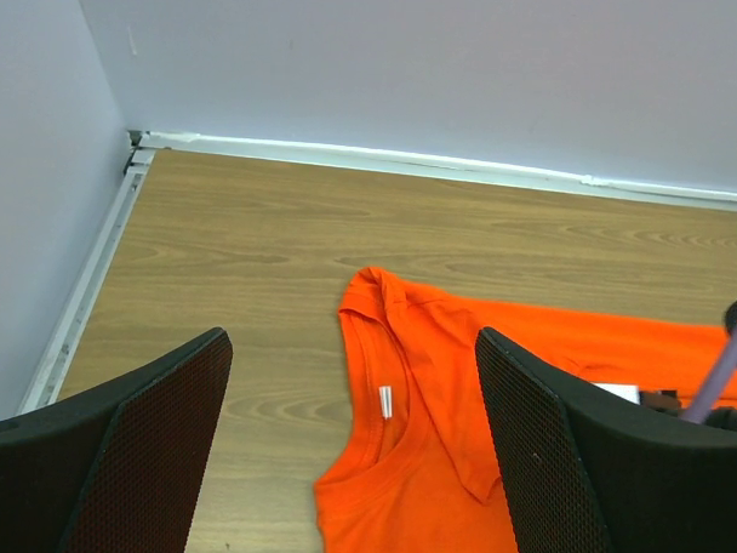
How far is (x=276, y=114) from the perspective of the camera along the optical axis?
58.9 cm

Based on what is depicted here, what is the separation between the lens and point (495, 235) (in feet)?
1.852

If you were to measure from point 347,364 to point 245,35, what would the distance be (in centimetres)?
36.7

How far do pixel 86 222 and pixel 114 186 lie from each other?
0.258 feet

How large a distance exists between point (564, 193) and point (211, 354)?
23.32 inches

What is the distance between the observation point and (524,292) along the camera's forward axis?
52.1 centimetres

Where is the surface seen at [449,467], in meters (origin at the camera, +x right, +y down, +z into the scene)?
(0.068, 0.162, 0.399)

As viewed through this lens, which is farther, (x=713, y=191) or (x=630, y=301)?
(x=713, y=191)

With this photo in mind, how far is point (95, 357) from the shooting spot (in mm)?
421

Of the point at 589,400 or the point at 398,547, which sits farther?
the point at 398,547

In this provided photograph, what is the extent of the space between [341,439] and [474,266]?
9.65 inches

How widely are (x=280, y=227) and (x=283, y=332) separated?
0.133 metres

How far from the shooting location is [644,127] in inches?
23.43

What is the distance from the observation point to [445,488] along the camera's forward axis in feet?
1.279

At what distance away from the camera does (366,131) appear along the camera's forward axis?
0.609 meters

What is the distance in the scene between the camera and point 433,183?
1.980 ft

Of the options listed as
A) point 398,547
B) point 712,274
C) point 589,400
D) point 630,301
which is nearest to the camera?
point 589,400

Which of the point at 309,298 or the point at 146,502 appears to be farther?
the point at 309,298

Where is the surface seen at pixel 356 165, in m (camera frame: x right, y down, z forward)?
(-0.015, -0.142, 0.608)

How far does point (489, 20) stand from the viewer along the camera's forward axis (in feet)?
1.618

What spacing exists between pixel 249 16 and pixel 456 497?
0.507 metres

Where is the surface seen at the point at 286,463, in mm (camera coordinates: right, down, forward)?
(-67, 154, 389)

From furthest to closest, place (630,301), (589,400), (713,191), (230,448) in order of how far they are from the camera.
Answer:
(713,191)
(630,301)
(230,448)
(589,400)
